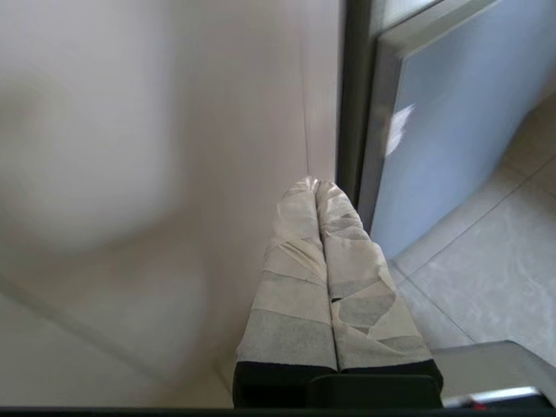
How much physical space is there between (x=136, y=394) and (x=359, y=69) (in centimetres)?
84.7

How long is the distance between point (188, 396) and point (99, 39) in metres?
0.945

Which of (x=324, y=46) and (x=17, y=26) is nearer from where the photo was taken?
(x=17, y=26)

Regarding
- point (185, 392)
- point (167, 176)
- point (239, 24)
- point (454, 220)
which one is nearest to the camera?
point (239, 24)

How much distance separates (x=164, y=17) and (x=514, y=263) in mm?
1200

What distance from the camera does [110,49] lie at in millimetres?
350

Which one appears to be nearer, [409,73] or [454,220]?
[409,73]

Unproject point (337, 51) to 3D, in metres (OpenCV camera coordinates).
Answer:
(0.083, -0.225, 0.544)

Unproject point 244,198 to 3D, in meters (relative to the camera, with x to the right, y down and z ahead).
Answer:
(-0.059, -0.017, 0.633)

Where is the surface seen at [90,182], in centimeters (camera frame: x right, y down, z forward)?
(-21.3, -2.9, 42.9)

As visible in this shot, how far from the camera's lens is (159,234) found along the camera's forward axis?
56.0cm

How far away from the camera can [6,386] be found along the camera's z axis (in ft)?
1.863

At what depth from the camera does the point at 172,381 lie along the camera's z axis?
97.2cm

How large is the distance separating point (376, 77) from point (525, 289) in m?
0.903

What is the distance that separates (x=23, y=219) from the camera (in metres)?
0.407

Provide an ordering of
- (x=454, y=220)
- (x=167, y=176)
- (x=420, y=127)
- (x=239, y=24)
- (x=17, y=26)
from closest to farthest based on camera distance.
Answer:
(x=17, y=26) → (x=239, y=24) → (x=167, y=176) → (x=420, y=127) → (x=454, y=220)

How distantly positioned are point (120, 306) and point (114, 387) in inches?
11.41

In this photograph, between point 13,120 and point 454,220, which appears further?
point 454,220

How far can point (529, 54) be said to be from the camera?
0.765 meters

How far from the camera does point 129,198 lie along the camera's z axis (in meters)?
0.480

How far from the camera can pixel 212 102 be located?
1.518 feet

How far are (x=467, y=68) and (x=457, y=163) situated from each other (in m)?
0.340

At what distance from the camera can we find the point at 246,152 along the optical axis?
562 mm
